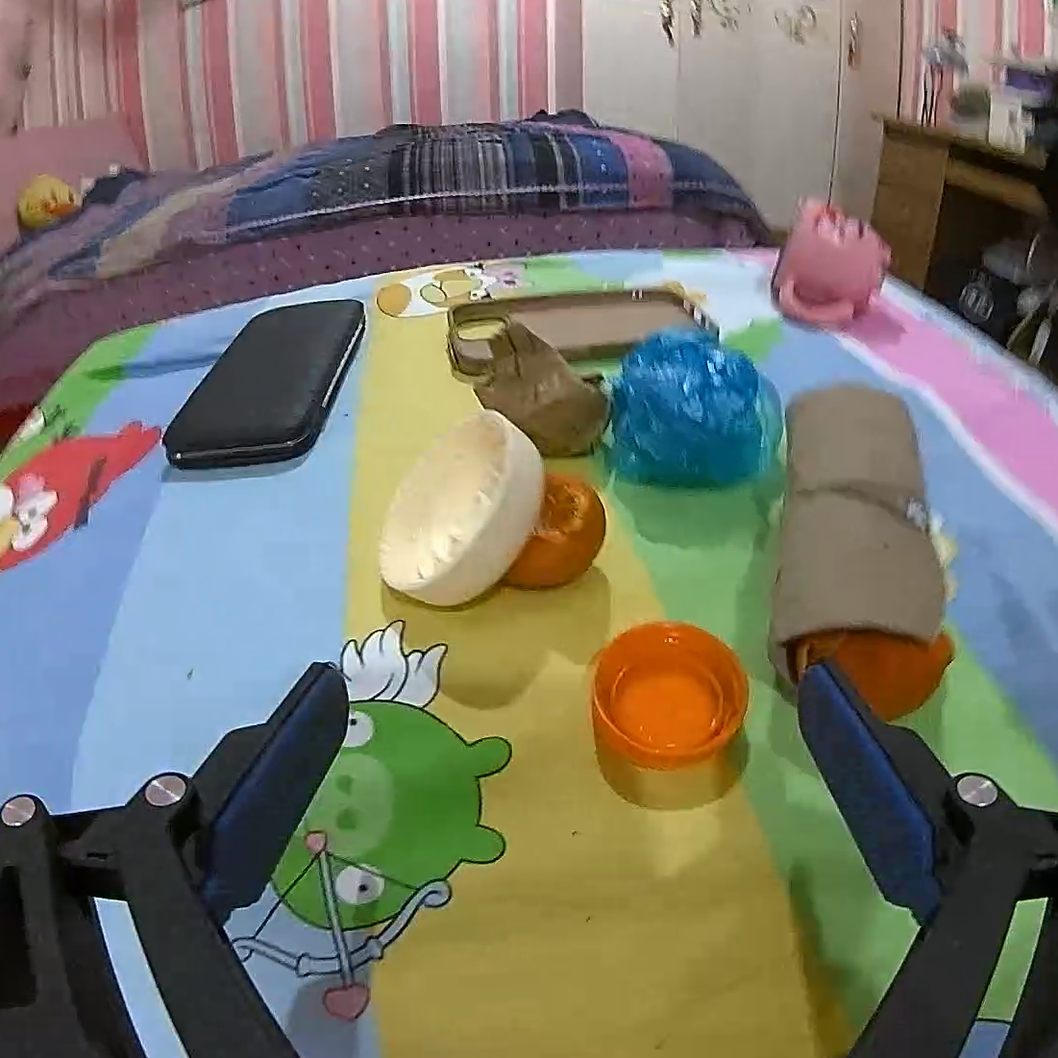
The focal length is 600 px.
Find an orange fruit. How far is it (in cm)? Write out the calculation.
Pixel: (562, 533)
Opposite edges: (540, 590), (584, 482)
Span in the image = √((584 − 540)² + (590 − 482)²) = 117 px
Real span ≈ 3.4 cm
Depth = focal length × real span / span in the image = 600 × 3.4 / 117 = 17.4 cm
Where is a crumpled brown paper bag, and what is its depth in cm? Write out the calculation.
Pixel: (541, 387)
Opposite edges: (490, 355), (600, 441)
Span in the image = √((600 − 490)² + (441 − 355)²) = 140 px
Real span ≈ 5.5 cm
Depth = focal length × real span / span in the image = 600 × 5.5 / 140 = 23.6 cm
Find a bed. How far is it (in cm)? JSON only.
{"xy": [397, 195], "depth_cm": 92.3}
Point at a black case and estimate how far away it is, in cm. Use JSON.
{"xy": [267, 382], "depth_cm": 26.9}
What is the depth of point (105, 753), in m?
0.13
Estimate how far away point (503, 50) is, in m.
2.24
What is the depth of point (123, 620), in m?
0.17
